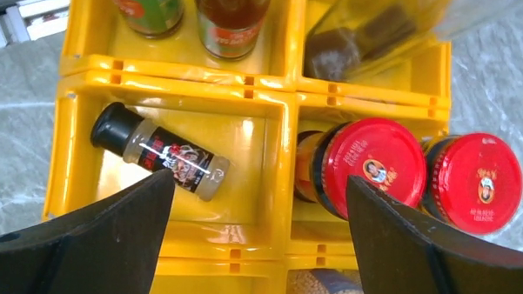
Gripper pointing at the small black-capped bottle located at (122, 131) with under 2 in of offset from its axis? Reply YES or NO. NO
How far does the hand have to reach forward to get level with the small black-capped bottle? 3.4 in
